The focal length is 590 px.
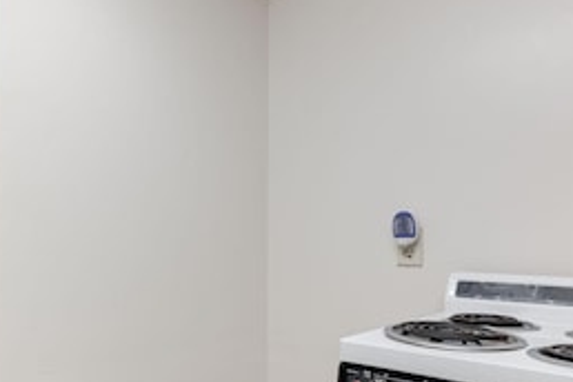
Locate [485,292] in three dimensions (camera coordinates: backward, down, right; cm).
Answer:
(-195, 31, 56)

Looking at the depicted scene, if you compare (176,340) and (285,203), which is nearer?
(176,340)

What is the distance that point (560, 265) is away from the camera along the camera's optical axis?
191 cm

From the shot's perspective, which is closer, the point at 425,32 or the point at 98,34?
the point at 98,34

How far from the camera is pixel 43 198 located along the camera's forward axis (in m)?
1.51

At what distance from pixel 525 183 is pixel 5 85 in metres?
1.52

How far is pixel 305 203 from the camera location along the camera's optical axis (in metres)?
2.36

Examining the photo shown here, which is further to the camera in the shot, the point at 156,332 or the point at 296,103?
the point at 296,103

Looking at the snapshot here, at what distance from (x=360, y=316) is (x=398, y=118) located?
694mm

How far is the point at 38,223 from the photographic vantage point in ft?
4.92

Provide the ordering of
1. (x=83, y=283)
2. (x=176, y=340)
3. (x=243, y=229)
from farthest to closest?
1. (x=243, y=229)
2. (x=176, y=340)
3. (x=83, y=283)

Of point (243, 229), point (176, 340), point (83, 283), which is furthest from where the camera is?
point (243, 229)

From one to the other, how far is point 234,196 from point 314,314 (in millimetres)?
538

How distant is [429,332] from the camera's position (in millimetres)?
1559

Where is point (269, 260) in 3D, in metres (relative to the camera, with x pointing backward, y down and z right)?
(-2.42, 0.29, -0.08)

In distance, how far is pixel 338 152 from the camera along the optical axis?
2302 mm

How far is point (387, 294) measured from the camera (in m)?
2.17

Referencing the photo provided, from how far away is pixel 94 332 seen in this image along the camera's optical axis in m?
1.64

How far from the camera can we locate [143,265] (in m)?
1.83

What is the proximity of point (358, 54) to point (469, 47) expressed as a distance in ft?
1.20

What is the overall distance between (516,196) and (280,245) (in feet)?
2.67

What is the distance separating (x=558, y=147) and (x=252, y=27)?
1.13m

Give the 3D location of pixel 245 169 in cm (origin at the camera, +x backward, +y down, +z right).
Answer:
(-233, -8, -17)
